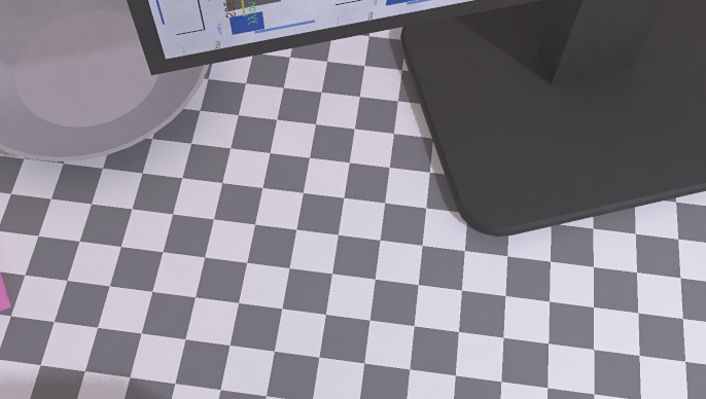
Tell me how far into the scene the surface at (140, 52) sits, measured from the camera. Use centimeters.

54.8cm

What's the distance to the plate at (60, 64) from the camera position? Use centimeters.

54.3cm

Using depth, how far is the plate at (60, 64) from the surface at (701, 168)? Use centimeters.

40.5cm

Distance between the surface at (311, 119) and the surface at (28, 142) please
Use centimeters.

17.0cm

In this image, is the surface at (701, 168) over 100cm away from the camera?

nope

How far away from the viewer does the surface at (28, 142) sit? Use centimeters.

50.1cm

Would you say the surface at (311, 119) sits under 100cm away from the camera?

yep

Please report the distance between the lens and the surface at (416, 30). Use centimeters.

55.2cm

